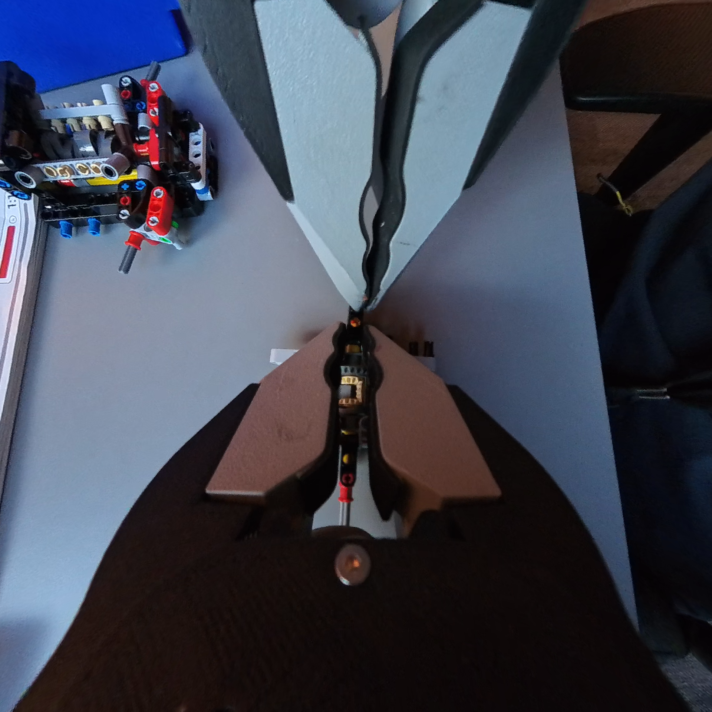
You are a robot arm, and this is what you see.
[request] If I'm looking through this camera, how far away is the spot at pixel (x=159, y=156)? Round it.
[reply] 15 centimeters.
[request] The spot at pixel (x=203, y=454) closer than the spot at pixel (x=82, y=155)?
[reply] Yes.
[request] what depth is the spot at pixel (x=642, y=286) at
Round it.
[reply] 21 centimeters.
